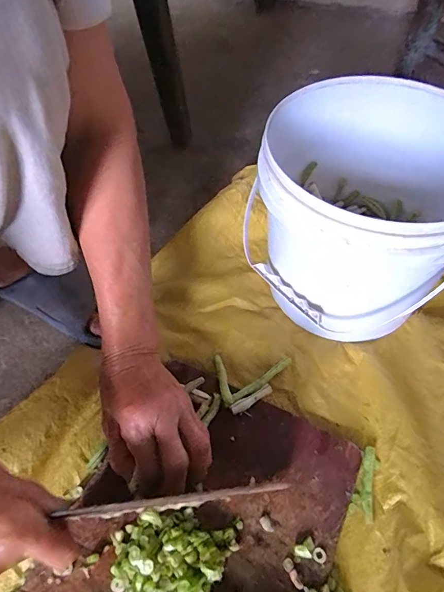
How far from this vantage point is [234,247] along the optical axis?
51.4cm

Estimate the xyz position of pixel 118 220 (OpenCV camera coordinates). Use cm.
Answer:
(-8.9, -6.6, 33.9)

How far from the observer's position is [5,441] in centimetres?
35.3

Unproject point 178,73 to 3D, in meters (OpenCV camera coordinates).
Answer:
(-0.062, -0.328, 0.568)

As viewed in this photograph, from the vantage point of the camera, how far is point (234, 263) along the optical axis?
0.50 m

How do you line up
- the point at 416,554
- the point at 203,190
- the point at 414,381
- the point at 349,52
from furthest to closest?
the point at 349,52 → the point at 203,190 → the point at 414,381 → the point at 416,554

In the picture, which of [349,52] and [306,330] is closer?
[306,330]

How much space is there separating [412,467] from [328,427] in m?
0.08

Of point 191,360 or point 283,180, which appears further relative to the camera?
point 191,360

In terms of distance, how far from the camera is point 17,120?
19.4cm

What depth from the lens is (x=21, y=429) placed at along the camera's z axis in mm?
361

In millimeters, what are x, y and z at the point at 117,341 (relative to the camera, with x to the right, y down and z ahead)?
(-95, 41, 362)

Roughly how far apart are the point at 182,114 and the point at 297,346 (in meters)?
0.40

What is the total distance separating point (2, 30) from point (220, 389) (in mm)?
316

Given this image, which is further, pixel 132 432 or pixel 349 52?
pixel 349 52

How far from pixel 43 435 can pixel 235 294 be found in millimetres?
243

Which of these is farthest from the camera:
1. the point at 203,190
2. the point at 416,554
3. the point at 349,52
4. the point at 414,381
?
the point at 349,52

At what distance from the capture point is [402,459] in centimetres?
33.8

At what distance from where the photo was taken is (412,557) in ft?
0.98

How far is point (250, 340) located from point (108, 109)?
0.26m

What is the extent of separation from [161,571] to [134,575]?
0.02 metres

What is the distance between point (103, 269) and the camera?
0.35 meters

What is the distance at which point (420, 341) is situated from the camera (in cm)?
41.2
